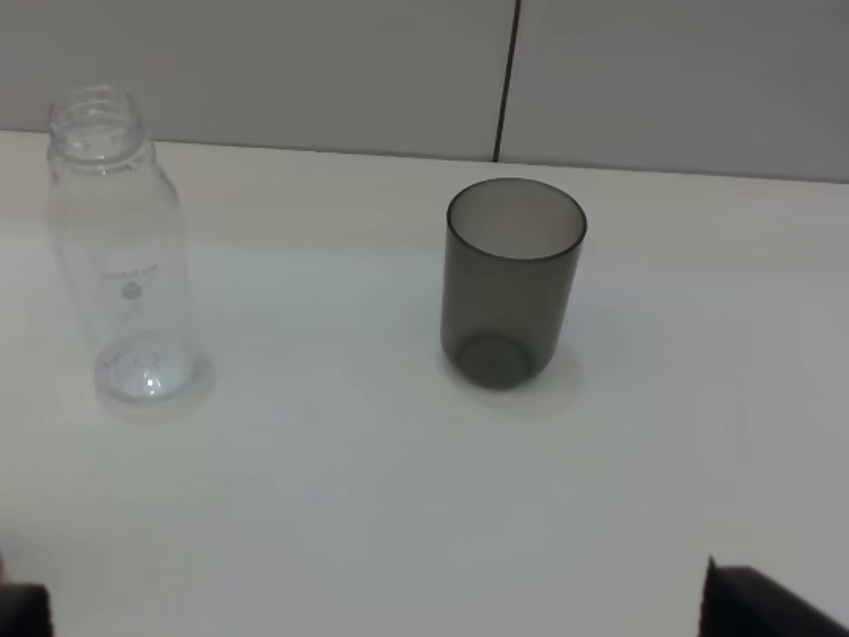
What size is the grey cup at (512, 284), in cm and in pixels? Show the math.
Actual size ≈ 11.6 cm
Endpoints: (507, 389), (519, 177)
Size in pixels = √((519 - 507)² + (389 - 177)²) = 212 px
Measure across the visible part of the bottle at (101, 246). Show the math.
Actual size ≈ 6.0 cm
Endpoints: (55, 252), (183, 236)
Size in pixels = √((183 - 55)² + (252 - 236)²) = 129 px
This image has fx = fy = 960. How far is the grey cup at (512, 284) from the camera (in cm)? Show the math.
Depth = focal length × actual size / size in pixels = 960 × 11.6 / 212 = 52.5 cm
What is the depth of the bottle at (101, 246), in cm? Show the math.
Depth = focal length × actual size / size in pixels = 960 × 6.0 / 129 = 44.7 cm
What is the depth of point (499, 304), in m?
0.49
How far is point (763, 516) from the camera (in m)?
0.48
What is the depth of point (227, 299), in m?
0.58
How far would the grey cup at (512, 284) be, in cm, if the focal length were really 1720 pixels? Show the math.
Depth = focal length × actual size / size in pixels = 1720 × 11.6 / 212 = 94.1 cm
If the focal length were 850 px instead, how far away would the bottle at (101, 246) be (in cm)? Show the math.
Depth = focal length × actual size / size in pixels = 850 × 6.0 / 129 = 39.5 cm
